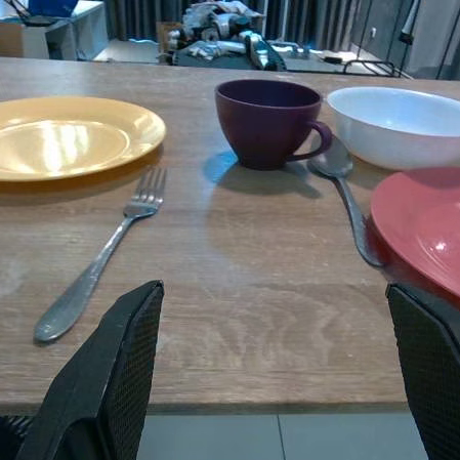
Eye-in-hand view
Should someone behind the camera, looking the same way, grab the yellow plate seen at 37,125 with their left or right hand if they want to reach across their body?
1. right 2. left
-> 1.
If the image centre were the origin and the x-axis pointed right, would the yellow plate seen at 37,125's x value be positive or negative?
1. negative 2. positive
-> 1.
